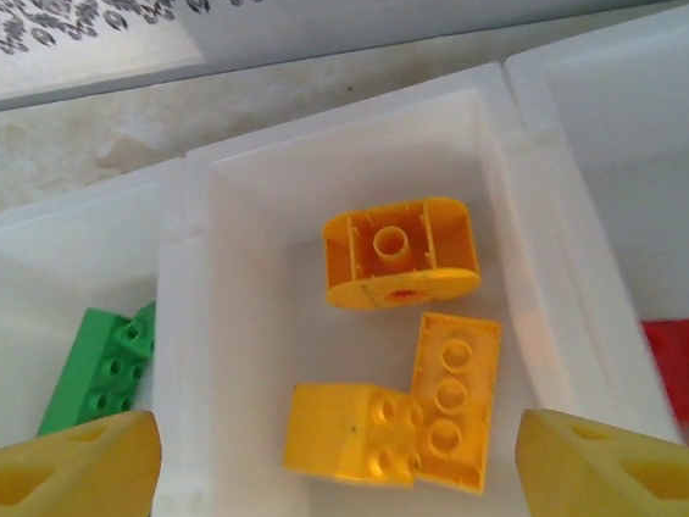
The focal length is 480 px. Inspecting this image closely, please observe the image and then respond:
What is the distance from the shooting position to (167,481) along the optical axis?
143mm

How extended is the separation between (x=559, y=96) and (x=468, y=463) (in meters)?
0.13

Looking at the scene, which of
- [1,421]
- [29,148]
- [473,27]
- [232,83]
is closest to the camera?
[1,421]

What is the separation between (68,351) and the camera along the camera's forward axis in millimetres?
248

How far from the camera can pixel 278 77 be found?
11.66 inches

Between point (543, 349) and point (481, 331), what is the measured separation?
6.1cm

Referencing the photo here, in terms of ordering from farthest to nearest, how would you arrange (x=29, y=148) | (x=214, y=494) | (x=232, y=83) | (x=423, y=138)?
(x=29, y=148) → (x=232, y=83) → (x=423, y=138) → (x=214, y=494)

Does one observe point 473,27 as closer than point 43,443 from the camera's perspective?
No

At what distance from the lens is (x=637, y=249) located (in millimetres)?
201

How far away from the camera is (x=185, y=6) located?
0.922ft

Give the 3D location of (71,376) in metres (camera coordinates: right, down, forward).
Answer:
(-0.127, 0.055, 0.220)

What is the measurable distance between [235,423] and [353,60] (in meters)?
0.22

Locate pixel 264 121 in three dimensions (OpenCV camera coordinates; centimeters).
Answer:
(-4.8, -8.3, 28.7)

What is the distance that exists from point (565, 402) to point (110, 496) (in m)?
0.10

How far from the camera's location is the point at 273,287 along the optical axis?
220 millimetres

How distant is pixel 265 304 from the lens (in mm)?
206

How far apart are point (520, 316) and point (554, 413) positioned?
0.07m

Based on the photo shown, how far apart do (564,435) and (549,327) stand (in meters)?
0.06

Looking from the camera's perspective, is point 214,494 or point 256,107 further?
point 256,107

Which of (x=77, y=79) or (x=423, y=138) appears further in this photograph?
(x=77, y=79)

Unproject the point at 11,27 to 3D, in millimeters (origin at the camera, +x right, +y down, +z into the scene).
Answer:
(-217, -151, 304)

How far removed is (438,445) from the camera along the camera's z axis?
0.18m

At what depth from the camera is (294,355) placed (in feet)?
0.73
